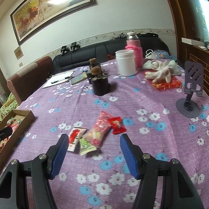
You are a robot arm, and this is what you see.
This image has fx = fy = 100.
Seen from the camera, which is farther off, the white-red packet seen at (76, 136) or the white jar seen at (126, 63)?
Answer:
the white jar
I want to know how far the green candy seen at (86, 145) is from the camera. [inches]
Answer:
7.5 inches
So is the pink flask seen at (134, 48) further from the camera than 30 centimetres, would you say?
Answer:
yes
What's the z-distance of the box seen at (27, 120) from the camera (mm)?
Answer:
302 millimetres
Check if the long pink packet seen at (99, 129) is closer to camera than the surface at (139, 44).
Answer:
yes
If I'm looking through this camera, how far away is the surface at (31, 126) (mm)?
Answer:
298 millimetres
